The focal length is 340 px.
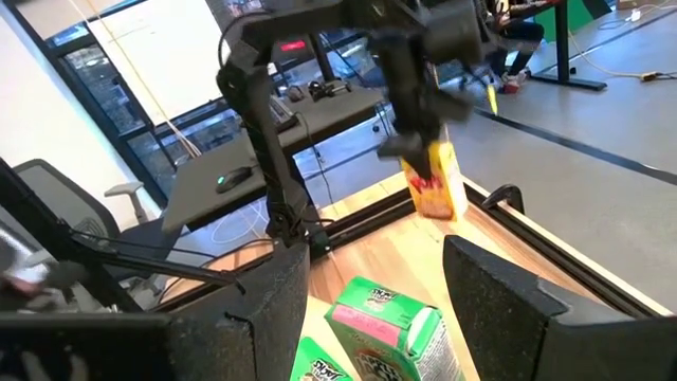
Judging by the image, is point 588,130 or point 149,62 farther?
point 149,62

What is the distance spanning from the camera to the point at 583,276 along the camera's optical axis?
1.562ft

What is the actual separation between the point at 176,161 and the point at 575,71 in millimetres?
3905

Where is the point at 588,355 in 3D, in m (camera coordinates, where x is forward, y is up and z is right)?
(0.050, -0.024, 0.036)

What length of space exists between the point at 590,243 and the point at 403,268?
135.8 centimetres

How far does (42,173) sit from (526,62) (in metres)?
3.779

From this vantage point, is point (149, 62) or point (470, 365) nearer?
point (470, 365)

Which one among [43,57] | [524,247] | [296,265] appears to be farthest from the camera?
[43,57]

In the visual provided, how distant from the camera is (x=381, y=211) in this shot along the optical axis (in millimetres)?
791

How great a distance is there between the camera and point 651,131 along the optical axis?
6.664 ft

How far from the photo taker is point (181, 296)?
2.518 feet

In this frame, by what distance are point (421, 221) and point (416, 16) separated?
1.402ft

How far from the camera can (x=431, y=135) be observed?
48.0 cm

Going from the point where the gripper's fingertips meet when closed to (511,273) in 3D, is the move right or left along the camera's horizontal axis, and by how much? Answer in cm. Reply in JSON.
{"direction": "right", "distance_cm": 2.7}

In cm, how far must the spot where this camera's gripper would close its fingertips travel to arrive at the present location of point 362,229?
65.2

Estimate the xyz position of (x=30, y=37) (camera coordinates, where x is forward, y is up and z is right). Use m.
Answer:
(2.977, 1.349, -2.773)

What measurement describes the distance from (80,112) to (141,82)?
0.756 meters

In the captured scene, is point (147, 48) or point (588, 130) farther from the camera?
point (147, 48)

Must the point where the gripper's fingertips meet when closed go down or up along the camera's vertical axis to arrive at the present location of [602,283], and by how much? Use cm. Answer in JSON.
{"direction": "down", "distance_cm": 10.5}

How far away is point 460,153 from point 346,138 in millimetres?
1423

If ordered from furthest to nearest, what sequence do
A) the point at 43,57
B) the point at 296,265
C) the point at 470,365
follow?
the point at 43,57
the point at 470,365
the point at 296,265

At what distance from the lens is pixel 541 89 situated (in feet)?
9.960

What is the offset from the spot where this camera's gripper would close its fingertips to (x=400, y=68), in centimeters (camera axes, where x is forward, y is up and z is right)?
(33.2, 17.7, 6.0)

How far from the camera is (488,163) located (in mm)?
2358

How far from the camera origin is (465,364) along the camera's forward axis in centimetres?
44.3

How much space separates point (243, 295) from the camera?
0.218 feet

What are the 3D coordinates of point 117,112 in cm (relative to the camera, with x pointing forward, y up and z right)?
(330.1, 76.5, -222.0)
